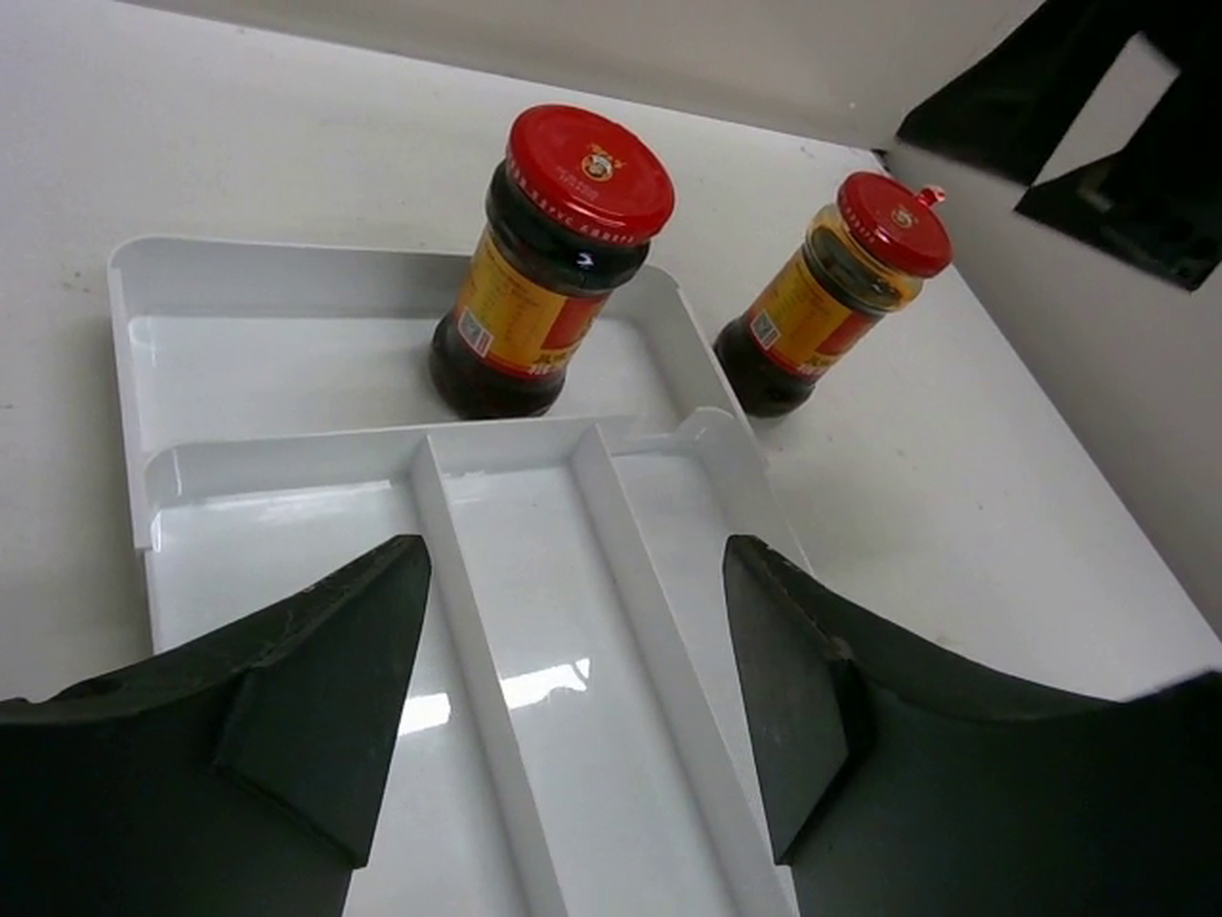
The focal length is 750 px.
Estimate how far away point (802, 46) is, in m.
0.625
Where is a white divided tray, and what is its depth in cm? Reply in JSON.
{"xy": [575, 772], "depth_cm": 28.6}
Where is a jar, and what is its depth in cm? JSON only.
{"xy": [867, 253], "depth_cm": 35.2}
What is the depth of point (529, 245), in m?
0.264
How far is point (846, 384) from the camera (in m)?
0.507
